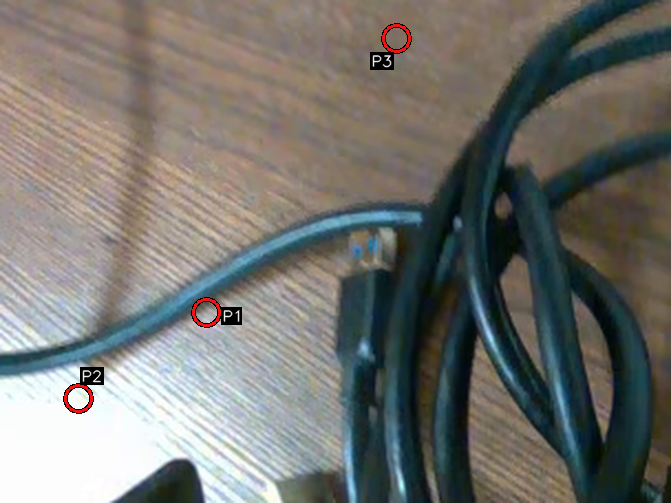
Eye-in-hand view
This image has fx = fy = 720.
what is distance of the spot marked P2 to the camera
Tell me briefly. Approximately 19.1 centimetres.
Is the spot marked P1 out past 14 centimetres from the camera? yes
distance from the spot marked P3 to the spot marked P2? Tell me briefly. 12.2 centimetres or so.
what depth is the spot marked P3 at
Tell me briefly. Somewhere near 18.4 centimetres.
